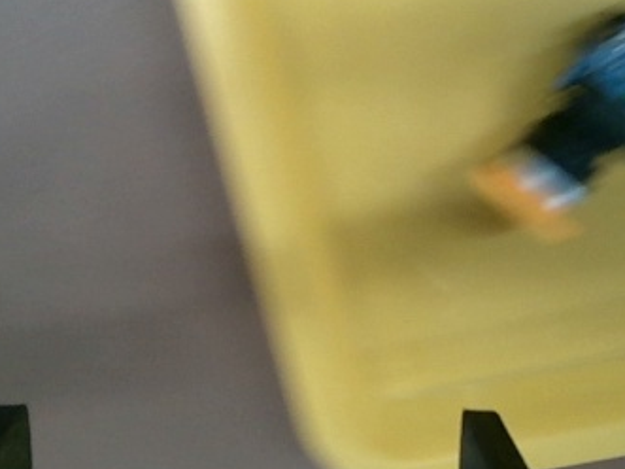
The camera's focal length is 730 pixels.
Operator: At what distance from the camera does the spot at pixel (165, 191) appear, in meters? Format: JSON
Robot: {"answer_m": 0.28}
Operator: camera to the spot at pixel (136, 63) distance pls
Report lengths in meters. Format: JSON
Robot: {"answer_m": 0.26}
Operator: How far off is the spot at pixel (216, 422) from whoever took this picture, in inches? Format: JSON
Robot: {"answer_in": 12}
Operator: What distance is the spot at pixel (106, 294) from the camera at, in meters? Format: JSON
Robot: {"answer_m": 0.29}
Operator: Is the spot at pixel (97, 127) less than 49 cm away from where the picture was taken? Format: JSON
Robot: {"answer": true}
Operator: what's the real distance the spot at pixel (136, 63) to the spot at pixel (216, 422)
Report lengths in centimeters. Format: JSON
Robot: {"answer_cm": 15}
